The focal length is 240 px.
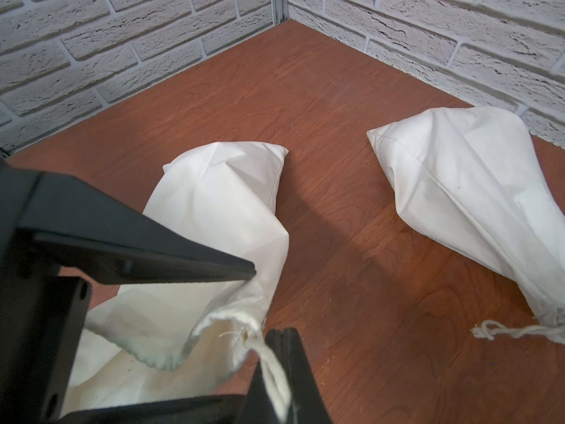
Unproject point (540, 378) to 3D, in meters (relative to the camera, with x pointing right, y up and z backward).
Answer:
(0.238, -0.143, -0.220)

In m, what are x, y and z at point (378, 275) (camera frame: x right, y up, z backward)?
(0.112, -0.070, -0.279)

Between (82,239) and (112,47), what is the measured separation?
0.61 m

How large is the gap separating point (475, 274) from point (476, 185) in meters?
0.11

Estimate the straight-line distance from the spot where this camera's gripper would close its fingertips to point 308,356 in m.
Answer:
0.17

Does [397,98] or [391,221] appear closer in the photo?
[391,221]

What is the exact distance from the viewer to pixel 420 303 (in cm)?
26.1

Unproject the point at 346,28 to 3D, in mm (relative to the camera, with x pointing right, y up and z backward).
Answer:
(148, 391, -536)

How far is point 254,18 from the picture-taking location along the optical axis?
2.154ft

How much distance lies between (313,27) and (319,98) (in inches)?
10.87

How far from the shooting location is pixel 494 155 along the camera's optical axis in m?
0.27

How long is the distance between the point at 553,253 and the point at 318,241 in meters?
0.22

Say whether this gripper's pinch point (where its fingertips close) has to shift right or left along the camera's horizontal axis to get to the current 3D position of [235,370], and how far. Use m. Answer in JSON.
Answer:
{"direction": "left", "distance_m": 0.026}

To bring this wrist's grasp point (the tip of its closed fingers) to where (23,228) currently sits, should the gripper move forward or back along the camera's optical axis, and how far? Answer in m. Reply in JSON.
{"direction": "back", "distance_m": 0.028}

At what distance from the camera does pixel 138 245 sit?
0.08 m

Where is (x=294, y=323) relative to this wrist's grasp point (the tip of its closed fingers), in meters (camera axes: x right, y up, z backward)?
(0.012, -0.064, -0.165)

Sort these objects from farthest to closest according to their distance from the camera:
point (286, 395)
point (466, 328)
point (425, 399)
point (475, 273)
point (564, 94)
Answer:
point (564, 94)
point (475, 273)
point (466, 328)
point (425, 399)
point (286, 395)

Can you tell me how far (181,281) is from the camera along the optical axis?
10.5 centimetres

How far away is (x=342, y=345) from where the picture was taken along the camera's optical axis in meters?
0.25

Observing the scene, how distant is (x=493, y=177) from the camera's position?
0.24 meters

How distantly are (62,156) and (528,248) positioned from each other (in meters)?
0.67

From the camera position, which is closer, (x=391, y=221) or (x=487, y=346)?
(x=487, y=346)

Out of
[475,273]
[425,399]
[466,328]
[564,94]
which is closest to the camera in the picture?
[425,399]

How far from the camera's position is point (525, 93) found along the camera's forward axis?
367mm

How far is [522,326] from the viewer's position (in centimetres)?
24.1

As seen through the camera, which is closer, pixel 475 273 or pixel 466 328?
pixel 466 328

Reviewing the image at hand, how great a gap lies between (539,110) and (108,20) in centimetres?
78.0
